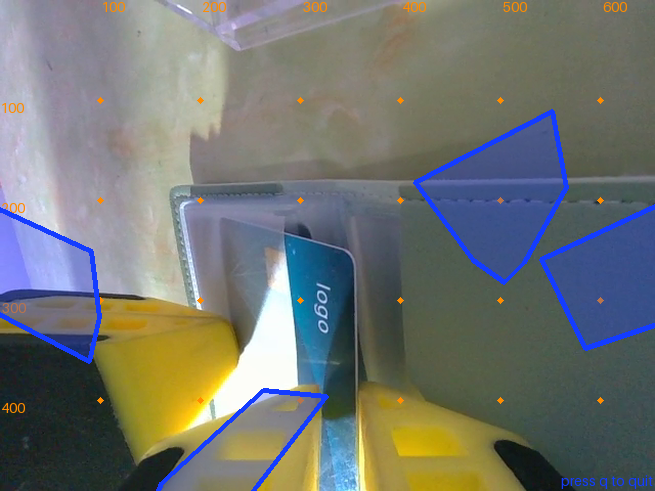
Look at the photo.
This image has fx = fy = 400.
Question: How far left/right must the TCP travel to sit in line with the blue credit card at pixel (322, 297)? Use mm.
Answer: Left by 3 mm

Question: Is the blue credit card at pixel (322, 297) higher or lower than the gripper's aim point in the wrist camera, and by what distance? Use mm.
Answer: Up by 25 mm

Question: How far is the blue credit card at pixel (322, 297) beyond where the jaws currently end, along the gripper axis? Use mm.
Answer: About 7 mm

